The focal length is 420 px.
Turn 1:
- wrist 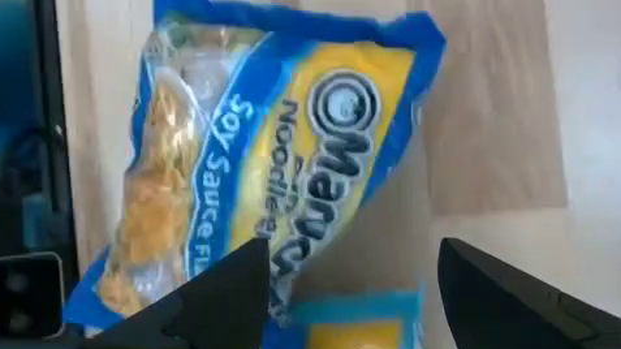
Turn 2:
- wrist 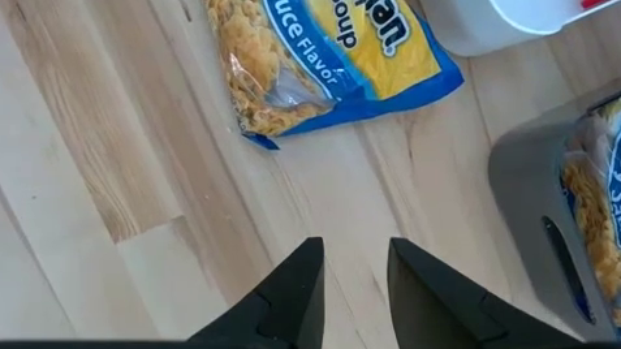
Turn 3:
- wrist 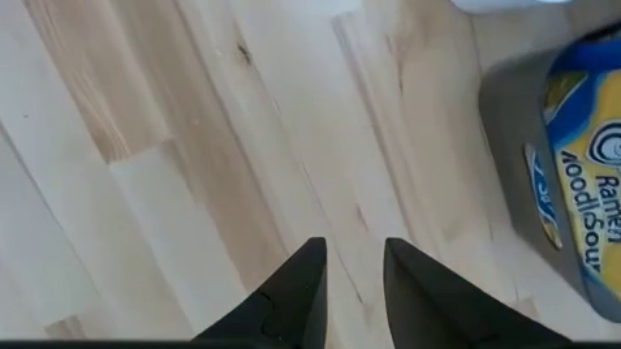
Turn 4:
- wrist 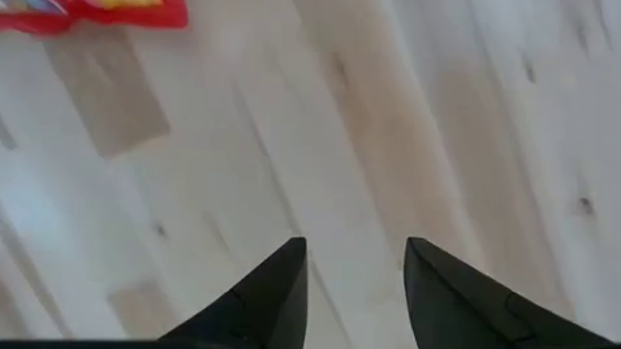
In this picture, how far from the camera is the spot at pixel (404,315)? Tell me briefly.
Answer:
Somewhere near 23.8 cm.
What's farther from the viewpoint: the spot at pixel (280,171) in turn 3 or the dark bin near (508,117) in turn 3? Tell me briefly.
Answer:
Farther: the spot at pixel (280,171) in turn 3
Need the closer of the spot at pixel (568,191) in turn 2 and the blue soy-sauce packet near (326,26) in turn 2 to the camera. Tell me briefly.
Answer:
Should be the blue soy-sauce packet near (326,26) in turn 2.
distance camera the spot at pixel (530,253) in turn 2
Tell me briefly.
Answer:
About 23.7 cm.
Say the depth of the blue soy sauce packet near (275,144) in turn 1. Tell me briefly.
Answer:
Maybe 13.3 cm.
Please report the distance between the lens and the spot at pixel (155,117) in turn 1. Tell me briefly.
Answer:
Around 15.6 cm.
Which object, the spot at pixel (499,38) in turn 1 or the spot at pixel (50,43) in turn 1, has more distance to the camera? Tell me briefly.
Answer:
The spot at pixel (50,43) in turn 1.
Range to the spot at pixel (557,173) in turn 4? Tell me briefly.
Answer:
21.0 cm, roughly.
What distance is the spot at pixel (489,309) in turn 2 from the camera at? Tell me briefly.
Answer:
Estimated at 6.5 cm.
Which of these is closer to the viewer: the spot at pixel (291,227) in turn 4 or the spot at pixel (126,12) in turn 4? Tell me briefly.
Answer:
Closer: the spot at pixel (126,12) in turn 4
